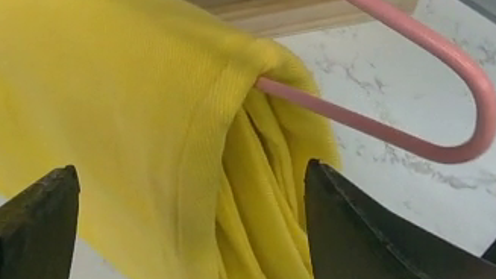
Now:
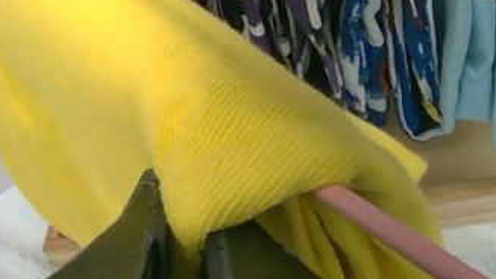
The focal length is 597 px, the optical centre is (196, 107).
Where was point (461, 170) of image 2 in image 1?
out of view
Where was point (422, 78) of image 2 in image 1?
out of view
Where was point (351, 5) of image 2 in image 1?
out of view
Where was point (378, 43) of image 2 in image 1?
out of view
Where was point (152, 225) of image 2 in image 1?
on the gripper
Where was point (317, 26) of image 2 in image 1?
out of view
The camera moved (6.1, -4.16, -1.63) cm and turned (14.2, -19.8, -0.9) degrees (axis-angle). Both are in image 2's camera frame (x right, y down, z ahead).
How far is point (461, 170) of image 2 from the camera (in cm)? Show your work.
Same point in image 1: out of view, so can't triangulate
Estimated depth: about 61.2 cm
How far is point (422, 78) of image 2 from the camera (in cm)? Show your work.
Same point in image 1: out of view, so can't triangulate
Estimated depth: about 46.9 cm
